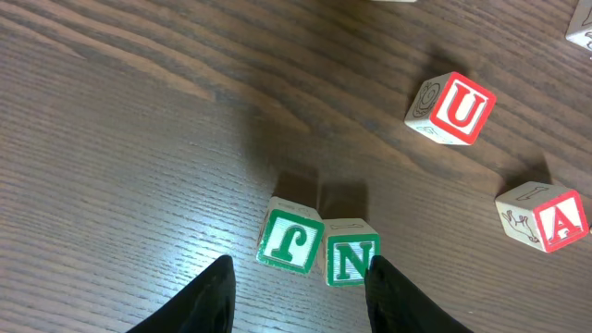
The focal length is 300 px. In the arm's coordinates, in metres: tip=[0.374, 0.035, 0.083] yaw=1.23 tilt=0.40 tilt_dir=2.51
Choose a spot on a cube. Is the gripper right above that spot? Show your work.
Cube: at (292, 228)
Where the gripper would land: (281, 223)
Error right in the image ≈ 0.006 m
Error up in the image ≈ -0.002 m
Image right, in the arm's axes = (cos(yaw), sin(yaw)) = (cos(1.23), sin(1.23)) = (0.334, 0.942)
Image up, in the arm's axes = (-sin(yaw), cos(yaw)) = (-0.942, 0.334)
Move = error right × image right + error up × image up = 0.006 × (0.334, 0.942) + (-0.002) × (-0.942, 0.334) = (0.004, 0.005) m
Goal = tip + move = (0.374, 0.035) + (0.004, 0.005) = (0.378, 0.040) m
Length of the move = √(0.004² + 0.005²) = 0.006 m
Lined up (within 0.02 m)? 0.006 < 0.02, so yes
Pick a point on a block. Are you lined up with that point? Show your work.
Block: at (453, 104)
Where the gripper would land: (281, 223)
Error right in the image ≈ 0.092 m
Error up in the image ≈ 0.063 m
Image right, in the arm's axes = (cos(yaw), sin(yaw)) = (cos(1.23), sin(1.23)) = (0.334, 0.942)
Image up, in the arm's axes = (-sin(yaw), cos(yaw)) = (-0.942, 0.334)
Move = error right × image right + error up × image up = 0.092 × (0.334, 0.942) + 0.063 × (-0.942, 0.334) = (-0.029, 0.108) m
Goal = tip + move = (0.374, 0.035) + (-0.029, 0.108) = (0.345, 0.143) m
Length of the move = √((-0.029)² + 0.108²) = 0.112 m
Lined up (within 0.02 m)? 0.112 ≥ 0.02, so no
